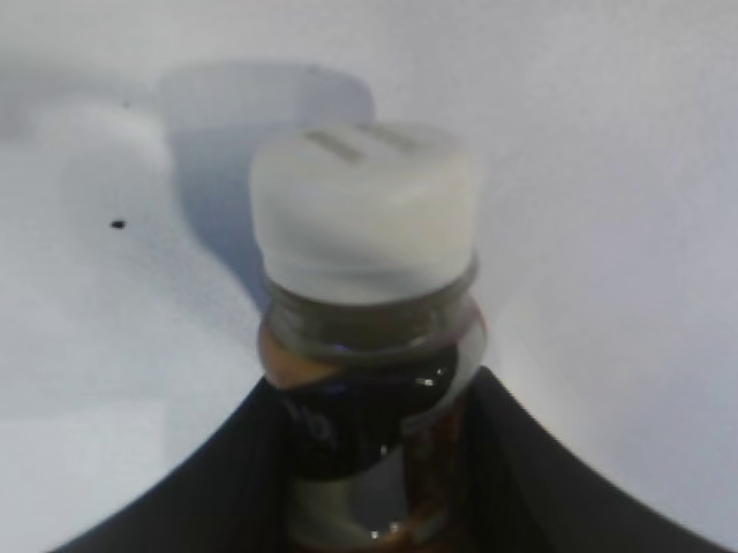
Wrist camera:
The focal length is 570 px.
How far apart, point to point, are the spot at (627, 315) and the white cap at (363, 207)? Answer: 3.0 inches
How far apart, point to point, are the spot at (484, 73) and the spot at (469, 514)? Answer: 3.1 inches
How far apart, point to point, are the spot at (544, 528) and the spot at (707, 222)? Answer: 3.2 inches
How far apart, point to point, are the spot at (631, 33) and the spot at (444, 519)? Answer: 3.5 inches
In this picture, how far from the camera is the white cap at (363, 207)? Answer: 3.4 inches
